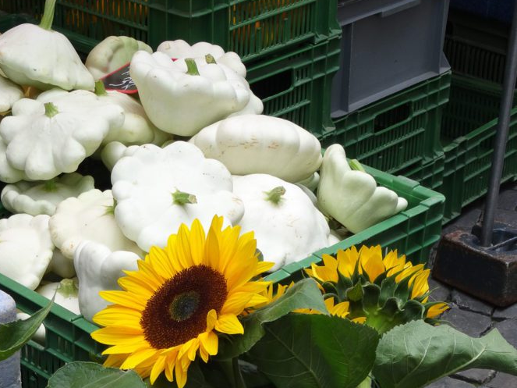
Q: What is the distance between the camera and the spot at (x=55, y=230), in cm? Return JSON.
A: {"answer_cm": 206.7}
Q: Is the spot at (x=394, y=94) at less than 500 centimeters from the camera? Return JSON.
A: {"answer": true}
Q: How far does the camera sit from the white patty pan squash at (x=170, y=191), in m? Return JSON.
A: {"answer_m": 2.004}
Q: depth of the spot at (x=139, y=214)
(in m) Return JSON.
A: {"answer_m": 1.982}
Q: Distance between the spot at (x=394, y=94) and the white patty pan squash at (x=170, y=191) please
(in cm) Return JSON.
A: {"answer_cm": 79.5}
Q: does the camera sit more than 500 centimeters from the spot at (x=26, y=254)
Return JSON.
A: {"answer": false}
